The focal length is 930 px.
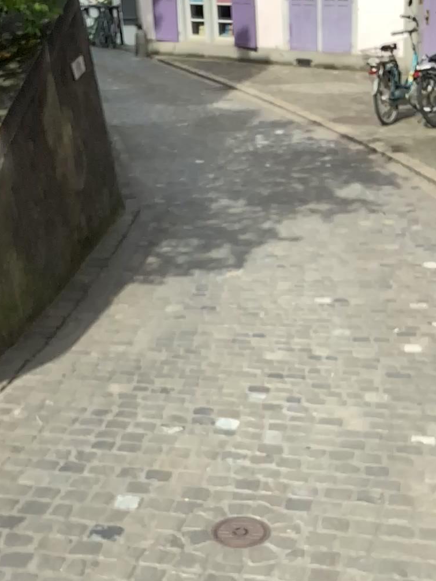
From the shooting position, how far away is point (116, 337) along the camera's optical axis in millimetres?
4723

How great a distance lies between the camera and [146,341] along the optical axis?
183 inches

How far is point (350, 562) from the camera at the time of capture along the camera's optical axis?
2.70 metres

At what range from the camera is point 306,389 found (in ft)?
13.3

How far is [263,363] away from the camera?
4379mm

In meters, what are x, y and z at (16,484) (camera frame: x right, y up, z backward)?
(-0.69, -0.67, -3.18)

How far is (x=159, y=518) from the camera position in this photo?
117 inches

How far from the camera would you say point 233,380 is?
4158 mm

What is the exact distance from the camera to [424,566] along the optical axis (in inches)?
105

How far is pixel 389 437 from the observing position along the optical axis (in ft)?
11.7
